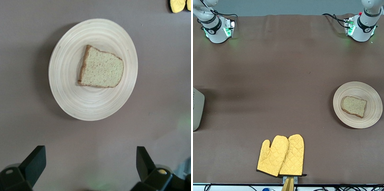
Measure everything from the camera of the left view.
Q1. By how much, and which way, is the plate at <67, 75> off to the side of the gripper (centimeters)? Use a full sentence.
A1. The TCP must translate sideways to align with the plate at <67, 75>, by 8.2 cm left.

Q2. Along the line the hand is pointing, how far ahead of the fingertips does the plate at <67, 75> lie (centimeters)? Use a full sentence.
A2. Moving straight along its axis, the tool tip reaches the level of the plate at <67, 75> after 27.8 cm.

